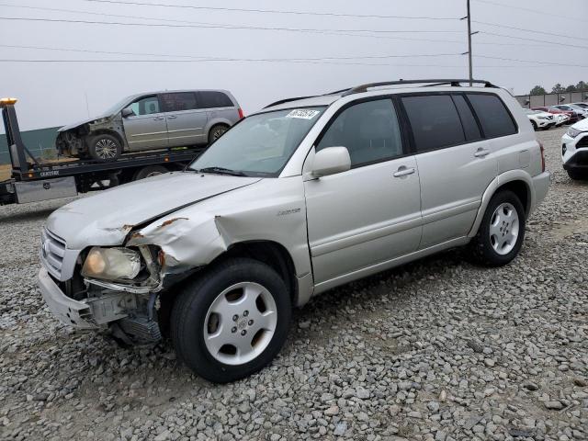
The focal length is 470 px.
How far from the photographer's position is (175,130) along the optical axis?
10688 millimetres

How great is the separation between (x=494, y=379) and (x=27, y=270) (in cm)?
504

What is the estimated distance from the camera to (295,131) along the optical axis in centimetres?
336

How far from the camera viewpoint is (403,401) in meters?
2.56

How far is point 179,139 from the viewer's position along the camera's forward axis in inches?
425

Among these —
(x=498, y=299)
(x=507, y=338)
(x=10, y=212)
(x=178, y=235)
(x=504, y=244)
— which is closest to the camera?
(x=178, y=235)

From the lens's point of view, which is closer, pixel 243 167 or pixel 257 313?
pixel 257 313

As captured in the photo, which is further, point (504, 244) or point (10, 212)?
point (10, 212)

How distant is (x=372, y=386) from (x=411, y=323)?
0.86 metres

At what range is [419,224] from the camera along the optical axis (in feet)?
11.9

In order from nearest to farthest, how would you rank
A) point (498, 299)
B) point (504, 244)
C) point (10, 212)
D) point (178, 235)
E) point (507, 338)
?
point (178, 235) → point (507, 338) → point (498, 299) → point (504, 244) → point (10, 212)

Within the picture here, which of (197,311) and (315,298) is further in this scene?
(315,298)

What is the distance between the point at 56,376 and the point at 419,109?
3307 millimetres

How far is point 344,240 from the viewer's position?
320 centimetres

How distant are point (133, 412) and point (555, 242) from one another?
4464 millimetres

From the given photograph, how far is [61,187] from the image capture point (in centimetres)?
973

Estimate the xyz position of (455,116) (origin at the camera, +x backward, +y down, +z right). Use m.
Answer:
(-4.11, -0.90, 1.40)

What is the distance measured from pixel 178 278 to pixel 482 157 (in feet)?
9.41

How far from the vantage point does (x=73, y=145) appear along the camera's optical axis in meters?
10.2

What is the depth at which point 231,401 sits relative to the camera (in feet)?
8.68

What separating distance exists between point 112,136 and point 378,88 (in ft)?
25.8

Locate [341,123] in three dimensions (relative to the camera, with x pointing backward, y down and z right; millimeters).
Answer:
(-3402, -696, 340)

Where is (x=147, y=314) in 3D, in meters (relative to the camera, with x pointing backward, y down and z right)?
(-2.57, 0.51, -0.80)
